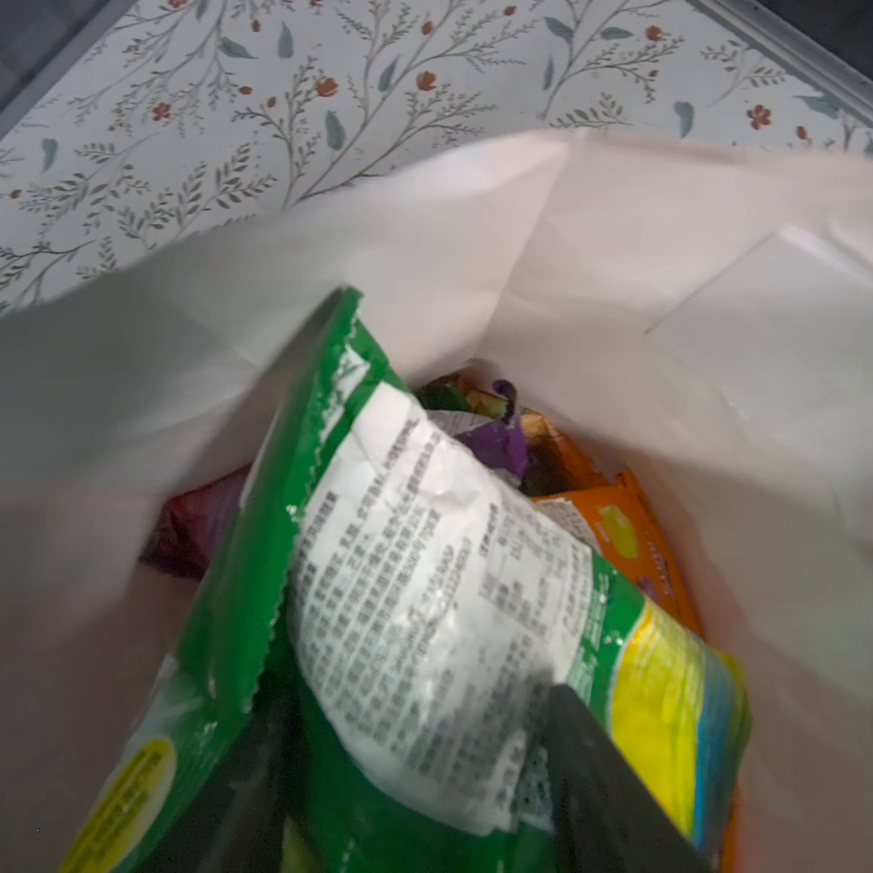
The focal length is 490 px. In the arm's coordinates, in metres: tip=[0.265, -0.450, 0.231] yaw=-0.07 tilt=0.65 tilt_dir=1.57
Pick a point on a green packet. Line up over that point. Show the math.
Green packet: at (436, 595)
Where the gripper would land: (419, 712)
Gap right in the image ≈ 0.004 m
Gap up in the image ≈ 0.023 m
Image right, in the arm's axes = (cos(yaw), sin(yaw)) = (cos(-0.07), sin(-0.07)) = (0.998, -0.070)
Image up, in the arm's axes = (-sin(yaw), cos(yaw)) = (0.070, 0.998)
Move = gap right * image right + gap up * image up = 0.004 * (0.998, -0.070) + 0.023 * (0.070, 0.998) = (0.006, 0.023) m
Goal = tip + move = (0.265, -0.450) + (0.006, 0.023) = (0.271, -0.427) m
Distance to move = sqrt(0.006^2 + 0.023^2) = 0.024 m
Lined up before the move (within 0.02 m)? 0.024 >= 0.02, so no
